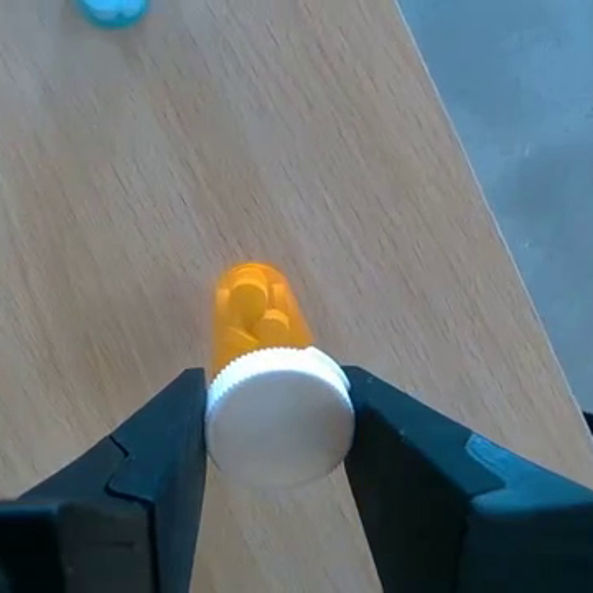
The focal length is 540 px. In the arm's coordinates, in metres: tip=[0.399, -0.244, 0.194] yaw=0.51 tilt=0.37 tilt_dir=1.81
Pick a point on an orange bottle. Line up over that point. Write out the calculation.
Orange bottle: pixel (252, 313)
Going straight down, the gripper lands at: (280, 389)
Error right in the image ≈ -0.002 m
Error up in the image ≈ 0.015 m
Image right, in the arm's axes = (cos(yaw), sin(yaw)) = (cos(0.51), sin(0.51)) = (0.873, 0.488)
Image up, in the arm's axes = (-sin(yaw), cos(yaw)) = (-0.488, 0.873)
Move = error right × image right + error up × image up = -0.002 × (0.873, 0.488) + 0.015 × (-0.488, 0.873) = (-0.009, 0.012) m
Target = tip + move = (0.399, -0.244) + (-0.009, 0.012) = (0.390, -0.232) m
Length of the move = √((-0.009)² + 0.012²) = 0.015 m
Lined up before the move (within 0.02 m)? 0.015 < 0.02, so yes
